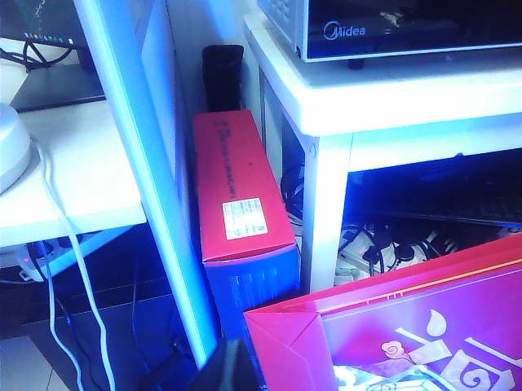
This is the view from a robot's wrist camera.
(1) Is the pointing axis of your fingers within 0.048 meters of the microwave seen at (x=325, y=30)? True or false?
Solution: False
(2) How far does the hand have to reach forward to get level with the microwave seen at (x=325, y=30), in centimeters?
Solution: 30.1
